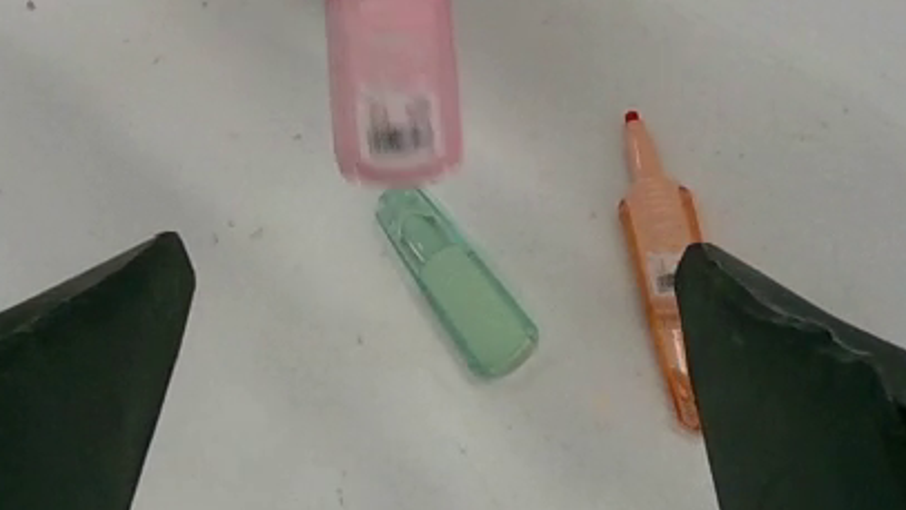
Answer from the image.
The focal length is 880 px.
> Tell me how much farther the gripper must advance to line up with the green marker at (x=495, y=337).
Approx. 66 millimetres.
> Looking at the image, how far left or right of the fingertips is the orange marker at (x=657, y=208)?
Right 72 millimetres.
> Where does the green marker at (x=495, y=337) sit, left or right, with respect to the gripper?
Right.
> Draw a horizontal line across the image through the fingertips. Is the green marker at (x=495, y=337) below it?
Yes.
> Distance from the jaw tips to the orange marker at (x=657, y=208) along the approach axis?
Approx. 102 millimetres.
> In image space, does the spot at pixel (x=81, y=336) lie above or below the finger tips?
Below.
